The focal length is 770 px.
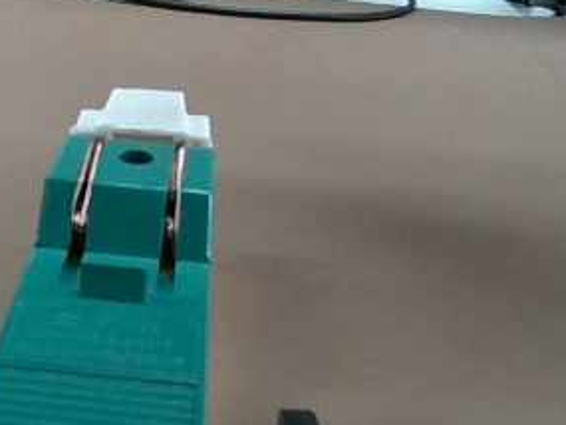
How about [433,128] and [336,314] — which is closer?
[336,314]

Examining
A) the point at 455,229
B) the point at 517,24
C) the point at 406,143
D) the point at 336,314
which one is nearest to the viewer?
the point at 336,314

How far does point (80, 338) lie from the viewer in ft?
0.50

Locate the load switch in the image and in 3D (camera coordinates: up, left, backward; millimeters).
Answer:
[102,356], at (-28, 36, -150)

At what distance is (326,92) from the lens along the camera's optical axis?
1.345 feet

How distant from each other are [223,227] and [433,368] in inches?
3.44

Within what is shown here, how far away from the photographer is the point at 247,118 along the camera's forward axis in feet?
1.19

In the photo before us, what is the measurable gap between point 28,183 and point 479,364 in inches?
6.46

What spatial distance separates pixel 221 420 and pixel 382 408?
0.04 meters

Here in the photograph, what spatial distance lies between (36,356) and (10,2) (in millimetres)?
406

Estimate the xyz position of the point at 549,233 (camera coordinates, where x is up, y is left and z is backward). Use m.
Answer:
(-0.007, -0.097, -0.299)

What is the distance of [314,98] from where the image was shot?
39.8 centimetres

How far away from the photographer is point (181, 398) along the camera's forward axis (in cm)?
14.4

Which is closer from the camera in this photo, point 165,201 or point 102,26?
point 165,201

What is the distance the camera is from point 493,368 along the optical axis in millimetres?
220

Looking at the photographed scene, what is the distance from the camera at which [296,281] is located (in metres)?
0.24

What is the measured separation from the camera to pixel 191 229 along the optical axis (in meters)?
0.18

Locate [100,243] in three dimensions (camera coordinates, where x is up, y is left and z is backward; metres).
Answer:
(-0.007, 0.043, -0.179)
